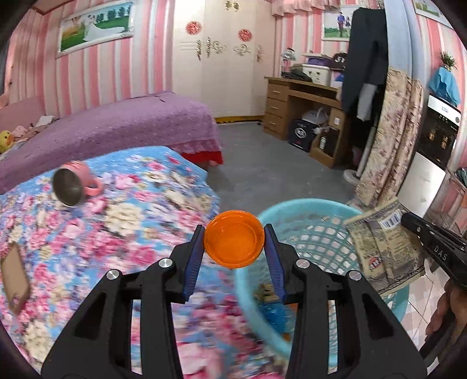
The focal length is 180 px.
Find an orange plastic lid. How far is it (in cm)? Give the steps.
Location: (234, 237)
Opposite edges: (234, 210), (234, 268)
Apparent span = 268 - 210 = 58 px
Physical span ≈ 3.9 cm
Distance = focal length × physical span / apparent span = 180 × 3.9 / 58 = 12.1 cm
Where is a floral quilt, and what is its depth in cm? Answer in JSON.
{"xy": [153, 203], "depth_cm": 24.9}
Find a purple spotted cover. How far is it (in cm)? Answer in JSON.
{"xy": [171, 120], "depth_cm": 89.6}
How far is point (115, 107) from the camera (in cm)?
134.2
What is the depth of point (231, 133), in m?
2.15
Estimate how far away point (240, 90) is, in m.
2.38
